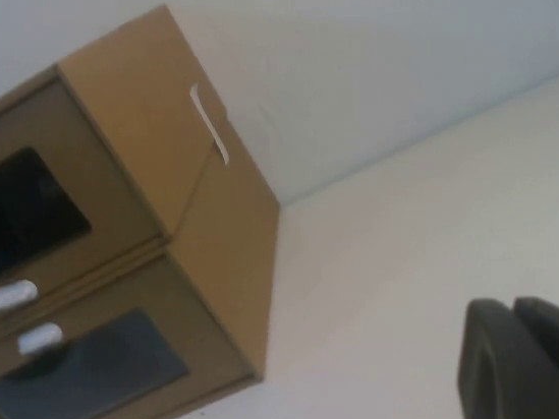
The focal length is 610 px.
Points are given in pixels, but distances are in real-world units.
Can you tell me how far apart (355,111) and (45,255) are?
0.430m

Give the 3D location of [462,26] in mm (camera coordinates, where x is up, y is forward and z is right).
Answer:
(208, 715, 208)

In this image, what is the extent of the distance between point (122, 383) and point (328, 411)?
0.187 m

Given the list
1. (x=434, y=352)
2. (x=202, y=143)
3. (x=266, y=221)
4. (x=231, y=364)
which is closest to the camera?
(x=434, y=352)

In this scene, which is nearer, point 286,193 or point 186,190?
point 186,190

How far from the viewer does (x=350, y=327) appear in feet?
1.665

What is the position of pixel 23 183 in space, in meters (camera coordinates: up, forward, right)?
(0.019, 0.449, -0.186)

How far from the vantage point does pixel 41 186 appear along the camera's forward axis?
1.472ft

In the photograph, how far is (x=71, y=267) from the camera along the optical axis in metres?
0.475

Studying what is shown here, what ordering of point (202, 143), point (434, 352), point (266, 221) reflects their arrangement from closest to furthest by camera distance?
1. point (434, 352)
2. point (202, 143)
3. point (266, 221)

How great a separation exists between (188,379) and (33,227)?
0.177m

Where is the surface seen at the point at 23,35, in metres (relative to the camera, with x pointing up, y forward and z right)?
(0.207, 0.737, -0.303)

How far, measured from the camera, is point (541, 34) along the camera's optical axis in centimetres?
71.5

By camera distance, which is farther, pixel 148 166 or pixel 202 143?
pixel 202 143

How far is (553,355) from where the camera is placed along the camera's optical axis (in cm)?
9.2

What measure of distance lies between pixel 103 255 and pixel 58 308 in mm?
63

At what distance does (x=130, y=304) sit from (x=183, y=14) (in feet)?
1.262

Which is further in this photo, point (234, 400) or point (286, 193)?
point (286, 193)

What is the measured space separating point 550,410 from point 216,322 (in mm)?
425

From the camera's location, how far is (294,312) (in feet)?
1.884

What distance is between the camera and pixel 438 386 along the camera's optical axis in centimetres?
39.9

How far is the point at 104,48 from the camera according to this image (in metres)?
0.504

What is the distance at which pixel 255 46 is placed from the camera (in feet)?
2.406
